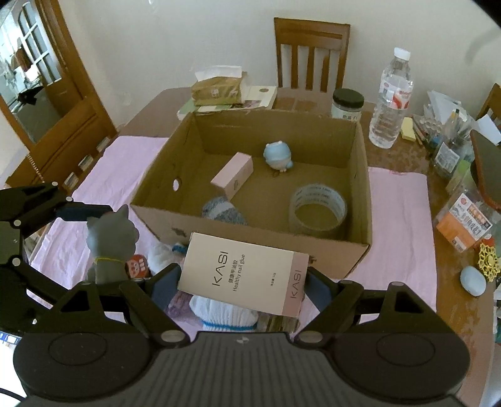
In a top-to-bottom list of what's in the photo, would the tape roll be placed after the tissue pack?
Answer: Yes
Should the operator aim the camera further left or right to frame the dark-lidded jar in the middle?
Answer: Right
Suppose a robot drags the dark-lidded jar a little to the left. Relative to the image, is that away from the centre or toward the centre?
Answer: Toward the centre
